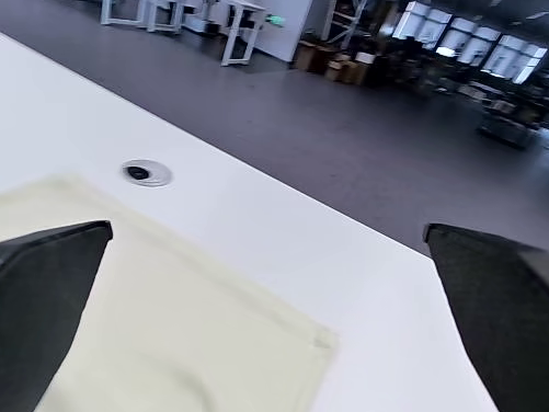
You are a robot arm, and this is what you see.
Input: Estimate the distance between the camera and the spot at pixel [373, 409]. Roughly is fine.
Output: 235 mm
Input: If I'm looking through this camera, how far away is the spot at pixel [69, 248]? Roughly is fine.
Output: 77 mm
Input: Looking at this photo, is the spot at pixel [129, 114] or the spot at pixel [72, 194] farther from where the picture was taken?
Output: the spot at pixel [129, 114]
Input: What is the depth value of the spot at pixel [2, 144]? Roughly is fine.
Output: 354 mm
